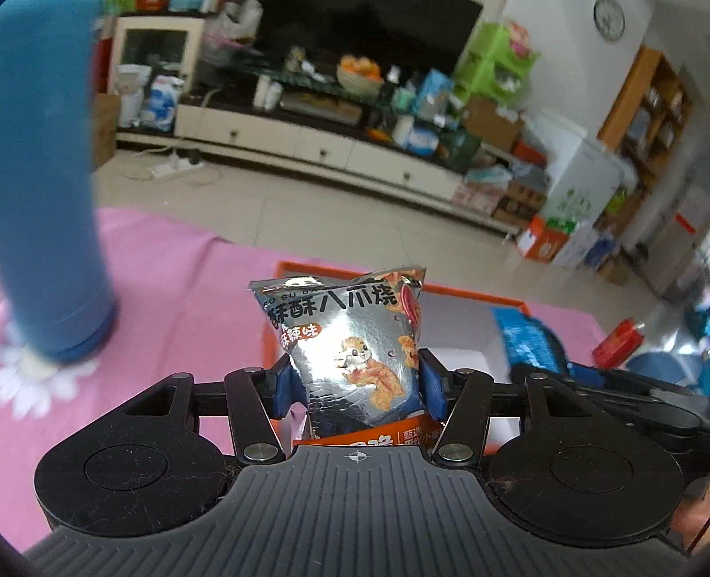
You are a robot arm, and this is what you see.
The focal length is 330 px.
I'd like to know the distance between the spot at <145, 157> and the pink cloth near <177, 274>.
The vector from the spot at <145, 157> to the pink cloth near <177, 274> has a length of 1244 millimeters.
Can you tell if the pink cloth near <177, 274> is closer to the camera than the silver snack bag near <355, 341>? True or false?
false
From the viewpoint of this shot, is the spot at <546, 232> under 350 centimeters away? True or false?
true
